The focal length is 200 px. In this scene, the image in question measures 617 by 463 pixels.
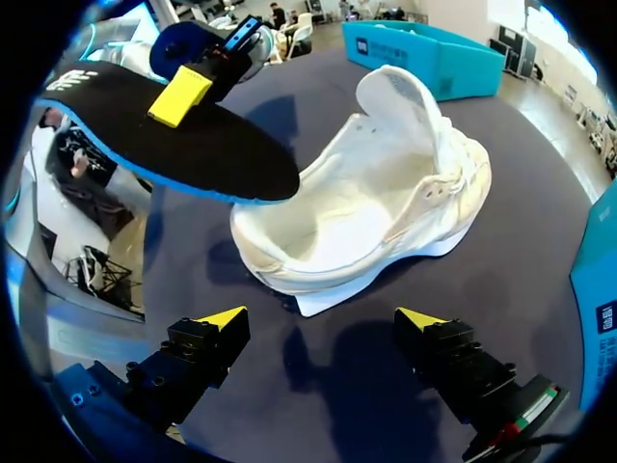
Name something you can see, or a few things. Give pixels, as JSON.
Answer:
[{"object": "shoe", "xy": [385, 213]}]

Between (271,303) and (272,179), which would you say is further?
(271,303)

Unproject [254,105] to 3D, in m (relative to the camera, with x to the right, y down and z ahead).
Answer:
(-0.168, -0.324, 0.403)

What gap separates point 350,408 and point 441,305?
13.7cm

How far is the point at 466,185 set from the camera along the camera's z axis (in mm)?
136

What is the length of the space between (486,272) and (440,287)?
0.213 ft

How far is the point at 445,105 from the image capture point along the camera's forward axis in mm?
292

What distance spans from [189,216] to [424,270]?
34.8cm

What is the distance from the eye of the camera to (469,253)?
0.598 feet

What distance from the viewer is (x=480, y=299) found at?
160 millimetres

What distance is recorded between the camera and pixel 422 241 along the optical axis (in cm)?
14.9

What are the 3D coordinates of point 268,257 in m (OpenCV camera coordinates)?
(-0.030, 0.011, 0.110)

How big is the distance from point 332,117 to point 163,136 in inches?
12.33

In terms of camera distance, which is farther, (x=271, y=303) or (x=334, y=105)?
(x=334, y=105)

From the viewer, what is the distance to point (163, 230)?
290 millimetres

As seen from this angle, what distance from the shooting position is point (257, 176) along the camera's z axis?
0.11 metres

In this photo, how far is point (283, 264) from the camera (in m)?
0.11

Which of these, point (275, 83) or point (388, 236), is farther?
point (275, 83)
